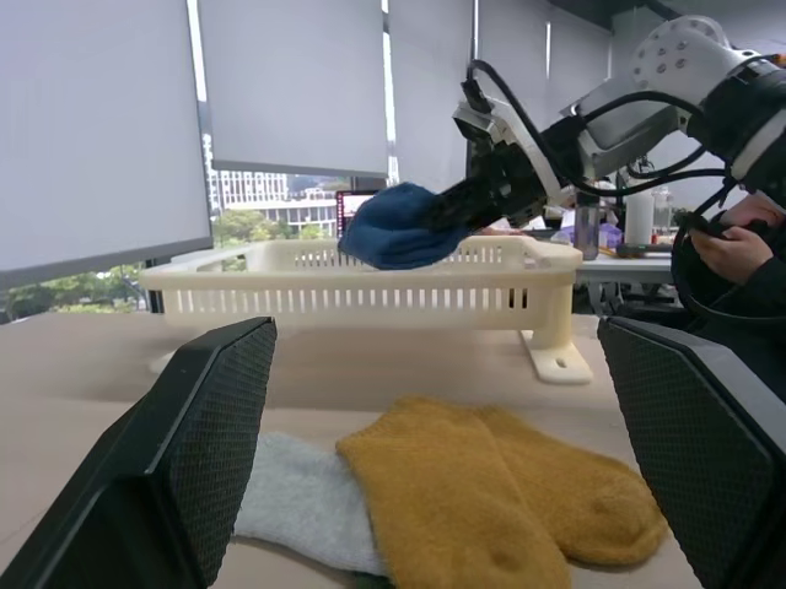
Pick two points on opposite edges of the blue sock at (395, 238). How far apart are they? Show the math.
Physical size ≈ 7.3 cm
Edge pixels: (367, 264), (441, 197)
Size in pixels = √((441 − 367)² + (264 − 197)²) = 100 px
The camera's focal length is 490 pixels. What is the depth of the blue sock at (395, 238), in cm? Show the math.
Distance from the camera = focal length × physical size / size in pixels = 490 × 7.3 / 100 = 35.8 cm
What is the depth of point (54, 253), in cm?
80.3
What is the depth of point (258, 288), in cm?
39.5
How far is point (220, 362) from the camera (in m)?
0.07
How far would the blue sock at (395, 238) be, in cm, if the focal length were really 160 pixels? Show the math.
Distance from the camera = focal length × physical size / size in pixels = 160 × 7.3 / 100 = 11.7 cm
